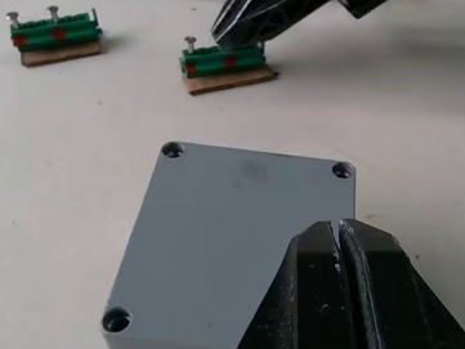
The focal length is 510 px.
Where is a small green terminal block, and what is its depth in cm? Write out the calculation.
Pixel: (199, 62)
Endpoints: (182, 57), (264, 57)
Apparent span = 264 − 182 = 82 px
Physical span ≈ 4.5 cm
Distance = focal length × physical span / apparent span = 510 × 4.5 / 82 = 28.0 cm
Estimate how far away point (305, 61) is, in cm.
29.8
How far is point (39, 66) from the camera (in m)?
0.279
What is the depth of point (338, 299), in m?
0.068
